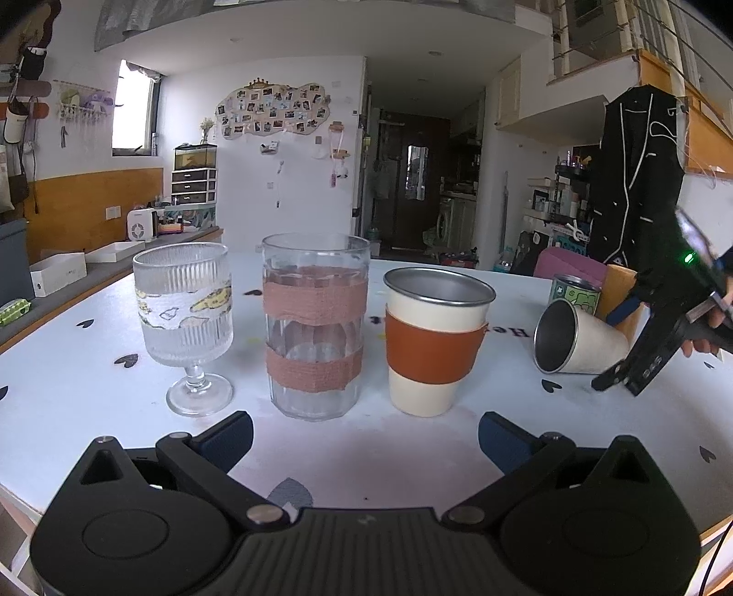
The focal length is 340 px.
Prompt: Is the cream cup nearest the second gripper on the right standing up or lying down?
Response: Lying on its side

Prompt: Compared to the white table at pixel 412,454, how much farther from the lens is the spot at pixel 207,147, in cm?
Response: 194 centimetres.

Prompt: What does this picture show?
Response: A robot gripper's view of a white table holding a stemmed glass, a clear glass with pink bands, and cream cups, with another gripper at the right.

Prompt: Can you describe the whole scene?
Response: A black gripper's two jaws frame the bottom of the view, facing a white table with dark heart shapes on it. A stemmed ribbed glass, a clear glass with pink bands and a cream cup with a brown band stand in a row, while another cream cup and a second gripper held by a hand are to the right. Behind the table is a white-walled room with a photo display, a window on the left, shelves and a hallway leading to a dark door.

